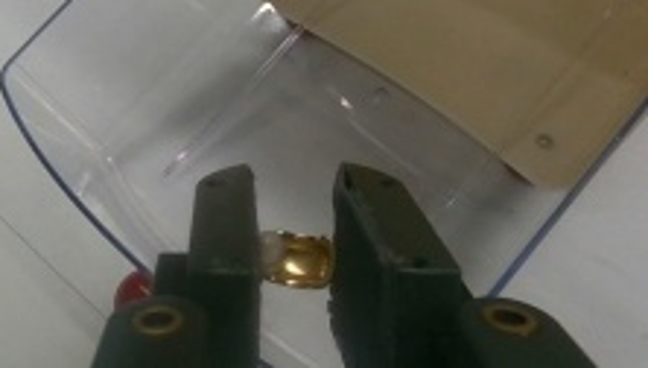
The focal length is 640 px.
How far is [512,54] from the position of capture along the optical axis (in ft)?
0.71

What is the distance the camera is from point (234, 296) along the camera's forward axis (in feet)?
0.26

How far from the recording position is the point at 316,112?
0.22 metres

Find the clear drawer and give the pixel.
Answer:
(103, 51)

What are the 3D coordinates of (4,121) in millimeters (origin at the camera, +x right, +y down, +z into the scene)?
(-113, -22, 211)

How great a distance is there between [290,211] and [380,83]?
0.06 meters

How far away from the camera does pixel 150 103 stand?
219mm

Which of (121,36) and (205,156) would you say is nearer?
(205,156)

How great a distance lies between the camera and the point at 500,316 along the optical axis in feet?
0.25

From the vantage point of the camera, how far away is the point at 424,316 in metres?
0.08

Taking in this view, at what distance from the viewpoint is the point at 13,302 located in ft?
0.59

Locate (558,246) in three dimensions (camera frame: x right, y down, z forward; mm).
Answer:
(70, 19, 203)

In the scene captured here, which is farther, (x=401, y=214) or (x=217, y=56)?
(x=217, y=56)

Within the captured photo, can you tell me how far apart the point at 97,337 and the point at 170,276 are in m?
0.11

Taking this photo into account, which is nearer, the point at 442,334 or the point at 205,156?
the point at 442,334

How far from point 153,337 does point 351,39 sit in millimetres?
164

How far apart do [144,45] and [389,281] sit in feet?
0.60

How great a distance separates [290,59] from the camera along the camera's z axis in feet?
0.76
